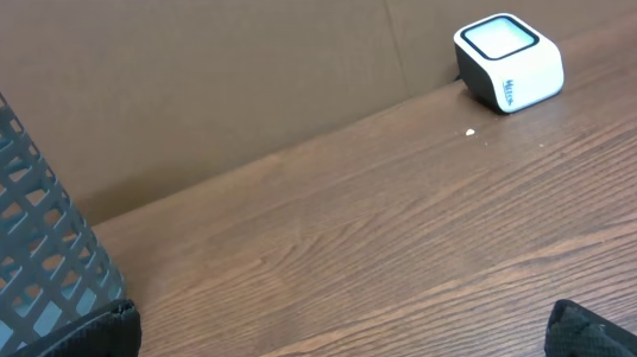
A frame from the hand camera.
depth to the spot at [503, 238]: 31.3 centimetres
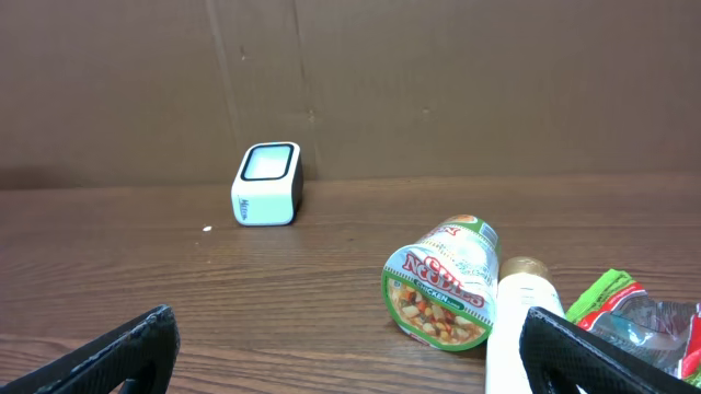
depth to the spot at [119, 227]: 56.3 centimetres
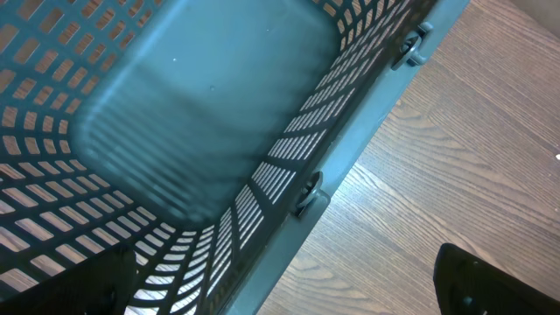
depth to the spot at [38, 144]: 34.2 centimetres
